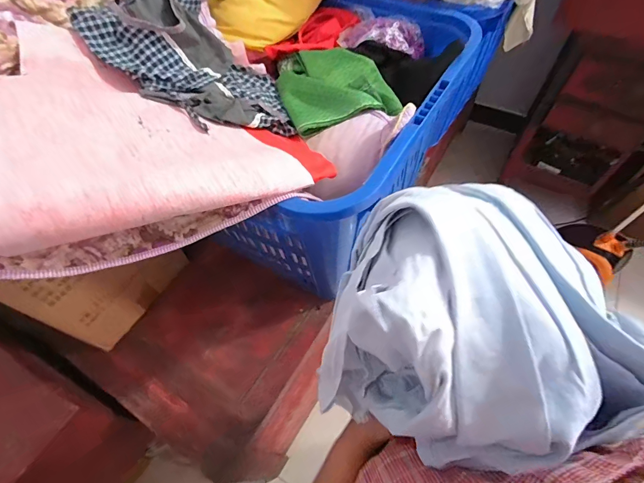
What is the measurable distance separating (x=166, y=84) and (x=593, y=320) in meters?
0.611

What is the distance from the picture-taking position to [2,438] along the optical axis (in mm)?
732

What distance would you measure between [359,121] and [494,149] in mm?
1795

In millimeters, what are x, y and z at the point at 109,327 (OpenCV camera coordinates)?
(-444, 182, 732)

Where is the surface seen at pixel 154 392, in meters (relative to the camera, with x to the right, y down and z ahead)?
(-0.345, 0.314, 0.714)

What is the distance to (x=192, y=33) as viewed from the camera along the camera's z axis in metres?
0.593

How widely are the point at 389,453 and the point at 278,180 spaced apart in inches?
13.11

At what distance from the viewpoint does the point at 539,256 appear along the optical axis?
28.5 centimetres

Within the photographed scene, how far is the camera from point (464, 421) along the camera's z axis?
0.247m

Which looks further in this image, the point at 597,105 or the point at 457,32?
the point at 597,105

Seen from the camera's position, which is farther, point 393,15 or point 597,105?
point 597,105

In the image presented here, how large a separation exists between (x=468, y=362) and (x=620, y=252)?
4.756ft

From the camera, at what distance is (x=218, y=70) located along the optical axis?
23.85 inches

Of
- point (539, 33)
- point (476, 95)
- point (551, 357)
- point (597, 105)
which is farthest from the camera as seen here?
point (476, 95)

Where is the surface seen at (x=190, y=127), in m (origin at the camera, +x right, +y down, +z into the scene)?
(-0.192, -0.165, 0.519)

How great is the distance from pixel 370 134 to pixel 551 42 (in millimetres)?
1490

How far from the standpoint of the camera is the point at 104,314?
715mm

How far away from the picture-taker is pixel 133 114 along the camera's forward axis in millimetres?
503

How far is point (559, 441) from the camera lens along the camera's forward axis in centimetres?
23.0

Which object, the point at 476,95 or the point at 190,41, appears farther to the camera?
the point at 476,95

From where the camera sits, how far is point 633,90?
1.165m

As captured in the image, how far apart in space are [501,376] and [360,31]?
2.333 feet

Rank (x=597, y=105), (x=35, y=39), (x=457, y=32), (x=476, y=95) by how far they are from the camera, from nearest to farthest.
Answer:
(x=35, y=39), (x=457, y=32), (x=597, y=105), (x=476, y=95)
